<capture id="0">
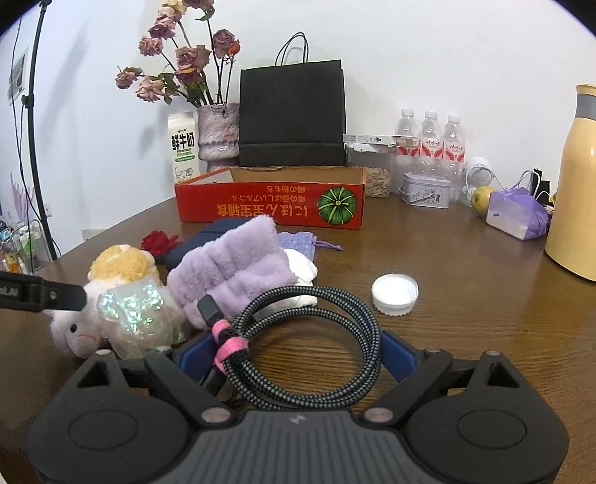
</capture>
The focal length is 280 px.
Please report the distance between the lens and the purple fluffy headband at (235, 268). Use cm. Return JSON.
{"value_cm": 18.3}
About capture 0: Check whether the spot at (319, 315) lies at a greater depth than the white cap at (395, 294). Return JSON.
{"value": false}
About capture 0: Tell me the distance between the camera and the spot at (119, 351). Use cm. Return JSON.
{"value_cm": 16.1}
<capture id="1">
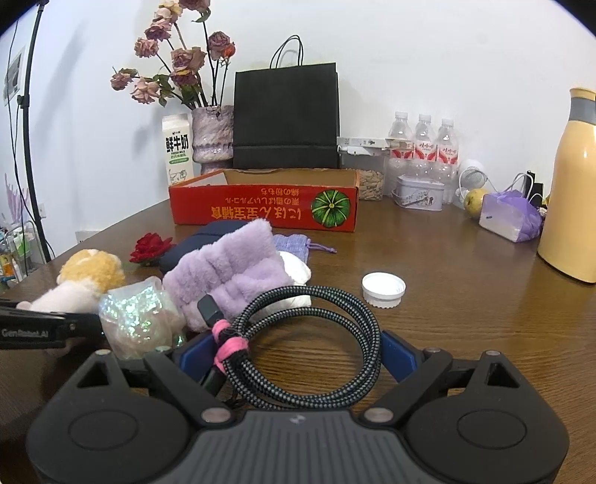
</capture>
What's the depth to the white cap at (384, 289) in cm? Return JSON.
{"value_cm": 25.1}
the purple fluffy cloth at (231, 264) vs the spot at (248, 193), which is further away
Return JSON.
{"value": "spot at (248, 193)"}
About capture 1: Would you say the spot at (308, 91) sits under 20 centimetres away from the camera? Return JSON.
{"value": false}
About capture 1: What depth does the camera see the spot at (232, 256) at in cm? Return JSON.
{"value_cm": 18.2}
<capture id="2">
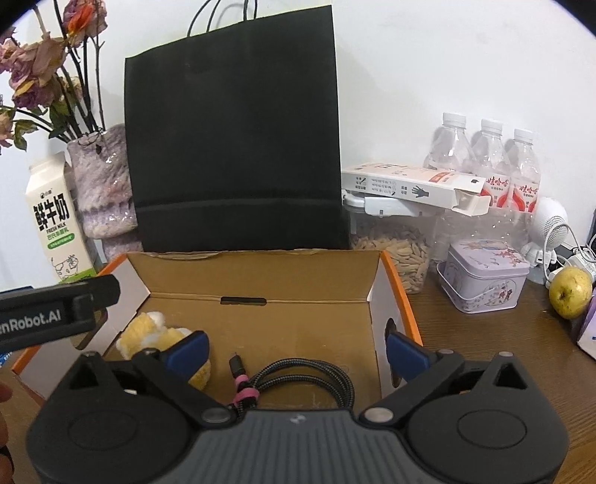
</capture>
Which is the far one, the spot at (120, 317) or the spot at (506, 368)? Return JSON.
{"value": "spot at (120, 317)"}
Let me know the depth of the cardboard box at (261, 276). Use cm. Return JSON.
{"value_cm": 31.8}
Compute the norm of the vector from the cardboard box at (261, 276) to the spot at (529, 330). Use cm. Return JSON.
{"value_cm": 34.3}
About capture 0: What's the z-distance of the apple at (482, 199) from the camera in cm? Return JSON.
{"value_cm": 48.4}
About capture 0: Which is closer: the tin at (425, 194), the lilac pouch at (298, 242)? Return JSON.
{"value": "lilac pouch"}
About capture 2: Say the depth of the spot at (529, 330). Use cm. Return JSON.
{"value_cm": 24.7}
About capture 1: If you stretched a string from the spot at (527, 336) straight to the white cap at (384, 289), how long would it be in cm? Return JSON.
{"value_cm": 15.7}
